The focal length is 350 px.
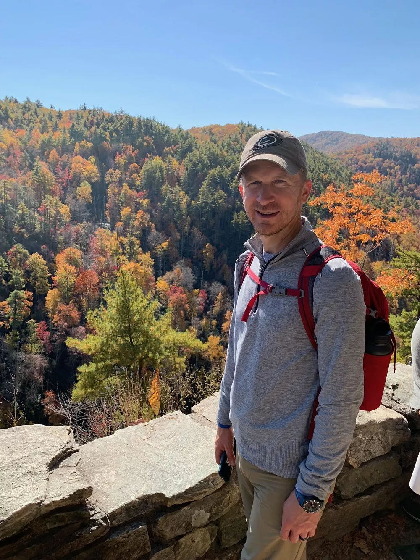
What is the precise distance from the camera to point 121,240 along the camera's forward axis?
204 ft

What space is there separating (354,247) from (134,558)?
1163cm

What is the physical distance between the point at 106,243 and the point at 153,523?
6101 centimetres

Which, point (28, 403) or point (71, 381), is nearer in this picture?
point (28, 403)

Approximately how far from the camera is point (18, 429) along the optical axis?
1.67 metres

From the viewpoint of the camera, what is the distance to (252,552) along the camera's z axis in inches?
46.2

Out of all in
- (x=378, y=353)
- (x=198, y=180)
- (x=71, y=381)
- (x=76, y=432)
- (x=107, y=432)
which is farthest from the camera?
(x=198, y=180)

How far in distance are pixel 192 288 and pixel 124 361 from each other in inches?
1783

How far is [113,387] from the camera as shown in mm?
9227

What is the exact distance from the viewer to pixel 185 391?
4852mm

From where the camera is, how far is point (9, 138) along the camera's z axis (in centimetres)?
7981

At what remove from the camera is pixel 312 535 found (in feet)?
3.50

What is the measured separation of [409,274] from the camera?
8.44 m

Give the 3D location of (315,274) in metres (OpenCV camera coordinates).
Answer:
(0.31, -0.02, 1.00)

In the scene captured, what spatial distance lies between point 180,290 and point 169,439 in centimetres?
5017

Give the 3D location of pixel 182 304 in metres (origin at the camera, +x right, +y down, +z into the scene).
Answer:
(-3.94, 3.54, 50.19)

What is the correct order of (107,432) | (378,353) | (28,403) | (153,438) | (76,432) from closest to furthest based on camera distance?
(378,353) < (153,438) < (107,432) < (76,432) < (28,403)

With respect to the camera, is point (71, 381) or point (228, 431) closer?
point (228, 431)

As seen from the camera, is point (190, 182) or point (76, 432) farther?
point (190, 182)

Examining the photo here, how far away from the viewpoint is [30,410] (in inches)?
1089

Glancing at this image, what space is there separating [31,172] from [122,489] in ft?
264

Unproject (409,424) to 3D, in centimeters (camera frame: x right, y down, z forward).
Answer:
(129, 93, 222)

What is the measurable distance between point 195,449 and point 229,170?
76.3 meters
